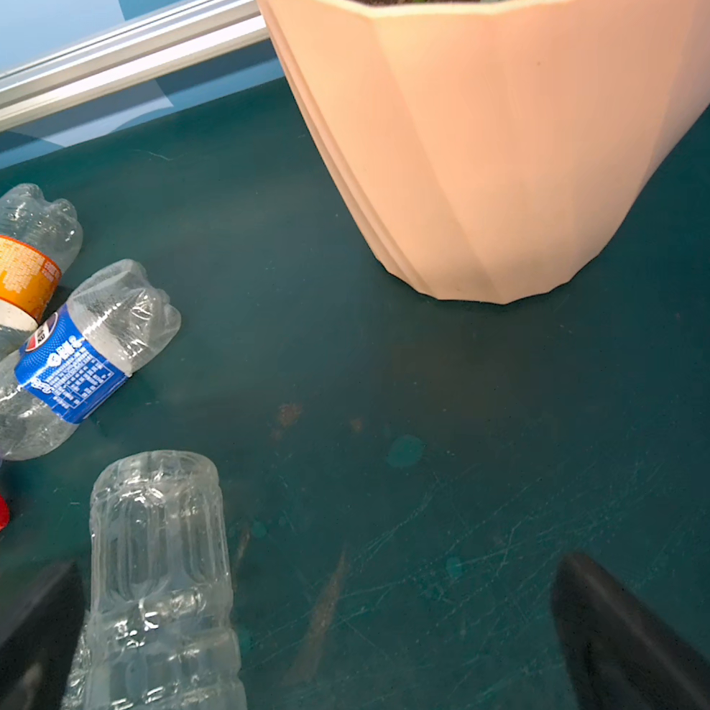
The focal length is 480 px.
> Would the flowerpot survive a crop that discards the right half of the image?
no
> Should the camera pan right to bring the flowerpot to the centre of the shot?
yes
